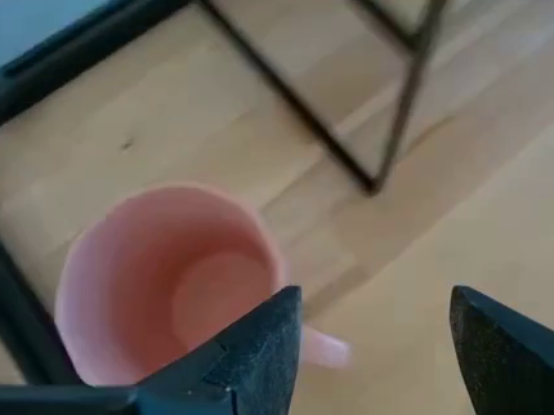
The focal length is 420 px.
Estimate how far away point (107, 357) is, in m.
0.174
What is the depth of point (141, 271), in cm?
21.1
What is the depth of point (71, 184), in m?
0.271
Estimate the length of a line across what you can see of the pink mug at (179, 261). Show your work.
Physical span ≈ 8.8 cm
Edge pixels: (60, 333), (257, 215)
Span in the image = √((257 - 60)² + (333 - 215)²) = 230 px
